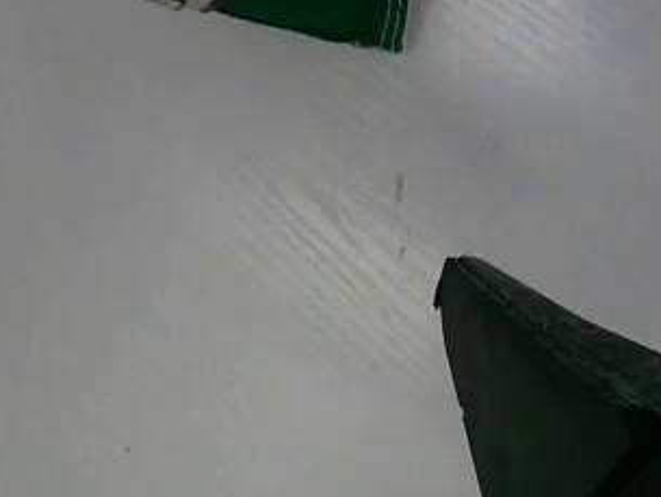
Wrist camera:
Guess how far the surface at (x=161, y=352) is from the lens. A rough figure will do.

about 11 in

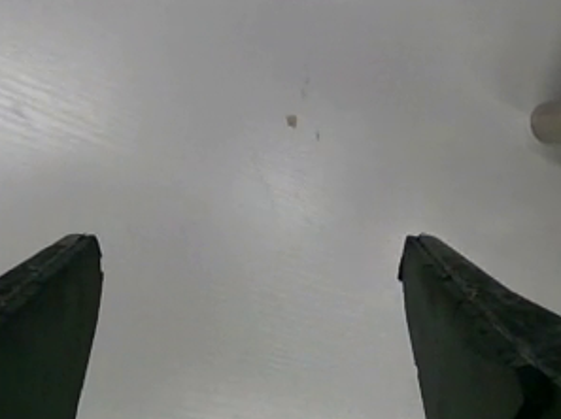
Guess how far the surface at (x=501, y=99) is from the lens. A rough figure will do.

about 17 in

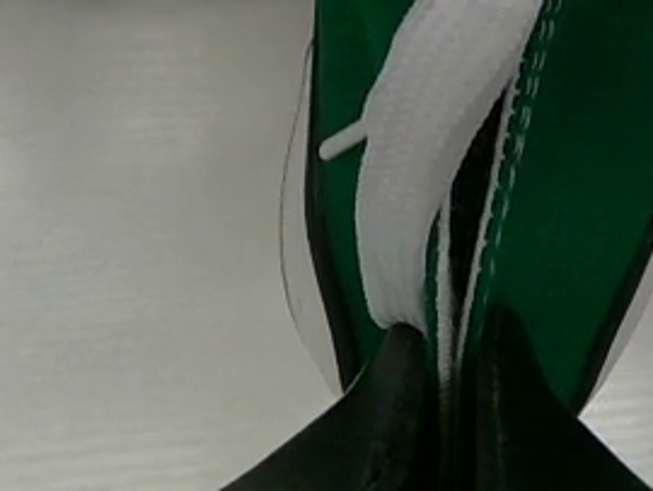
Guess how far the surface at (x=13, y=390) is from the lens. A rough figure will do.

about 11 in

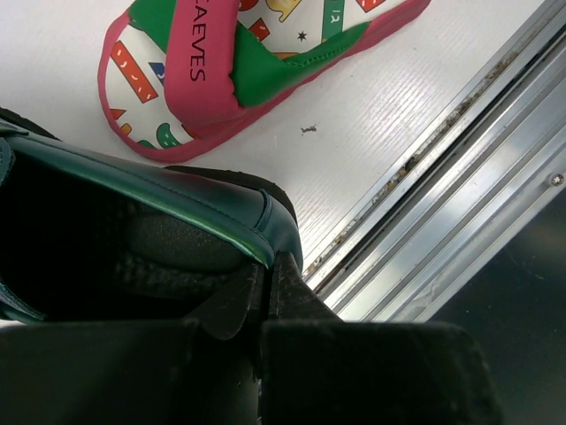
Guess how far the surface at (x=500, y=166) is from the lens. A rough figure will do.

about 11 in

